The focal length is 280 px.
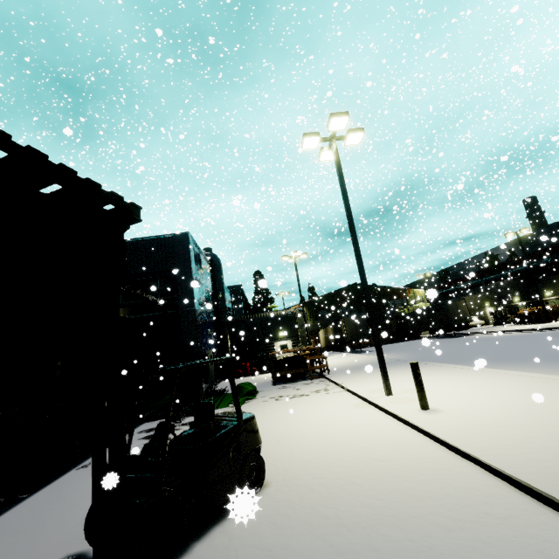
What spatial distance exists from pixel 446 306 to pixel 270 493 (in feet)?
110

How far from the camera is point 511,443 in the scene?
4.66m

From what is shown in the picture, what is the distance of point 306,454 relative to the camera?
5.81m

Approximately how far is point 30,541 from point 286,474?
3991 millimetres

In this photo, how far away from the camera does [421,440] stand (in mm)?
5645

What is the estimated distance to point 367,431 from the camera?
21.8 feet

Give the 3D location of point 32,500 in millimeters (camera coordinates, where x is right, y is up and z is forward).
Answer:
(-5014, -4482, 5680)

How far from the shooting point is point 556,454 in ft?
13.4

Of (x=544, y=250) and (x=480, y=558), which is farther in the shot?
(x=544, y=250)

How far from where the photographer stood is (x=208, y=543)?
3551mm

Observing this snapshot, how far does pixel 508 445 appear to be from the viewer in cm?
461

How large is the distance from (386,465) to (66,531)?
5.24 m

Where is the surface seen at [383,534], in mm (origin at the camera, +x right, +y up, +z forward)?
(1214, -2971, 3250)

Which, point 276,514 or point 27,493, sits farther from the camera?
point 27,493

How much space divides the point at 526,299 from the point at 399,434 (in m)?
43.7

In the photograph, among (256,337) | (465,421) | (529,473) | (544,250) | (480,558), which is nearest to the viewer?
(480,558)

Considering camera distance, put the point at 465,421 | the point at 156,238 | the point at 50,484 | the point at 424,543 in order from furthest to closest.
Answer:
the point at 156,238 > the point at 50,484 > the point at 465,421 > the point at 424,543

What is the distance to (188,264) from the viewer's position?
58.1 feet

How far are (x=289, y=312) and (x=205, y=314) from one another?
643cm

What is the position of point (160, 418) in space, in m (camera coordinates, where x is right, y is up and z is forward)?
(-4.88, -5.70, 11.45)

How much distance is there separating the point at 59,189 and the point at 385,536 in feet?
18.0

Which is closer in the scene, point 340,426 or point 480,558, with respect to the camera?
point 480,558

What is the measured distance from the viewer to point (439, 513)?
11.4 feet
